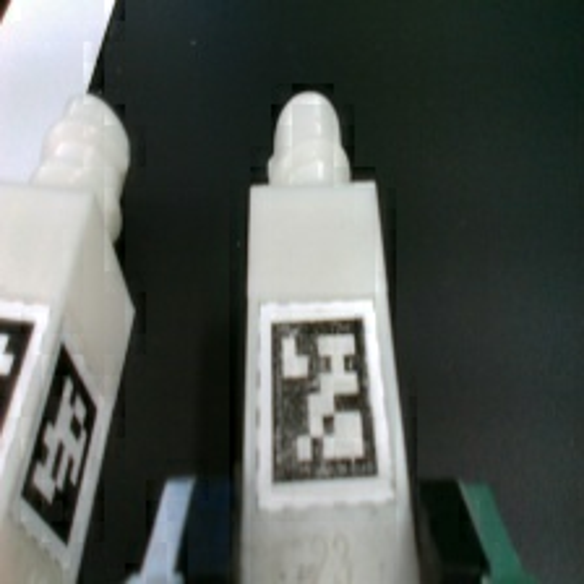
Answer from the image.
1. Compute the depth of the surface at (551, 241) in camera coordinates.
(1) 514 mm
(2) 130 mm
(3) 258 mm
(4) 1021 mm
2
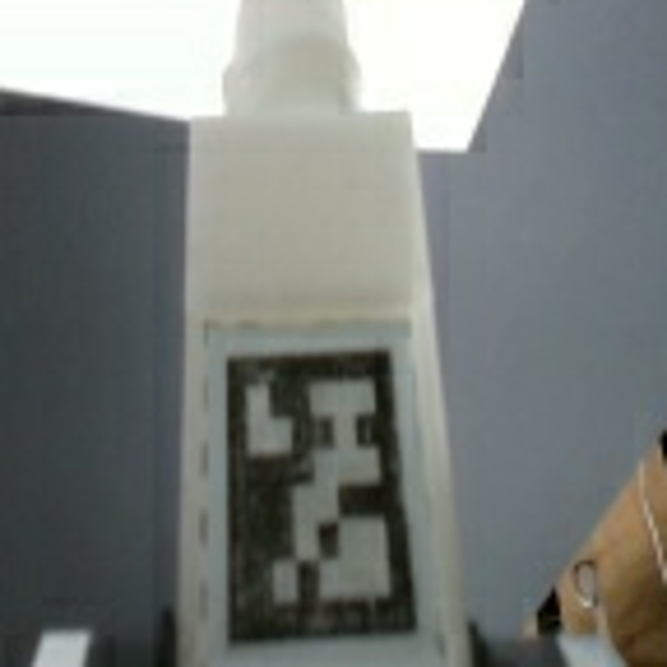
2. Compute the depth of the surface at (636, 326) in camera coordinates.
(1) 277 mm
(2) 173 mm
1
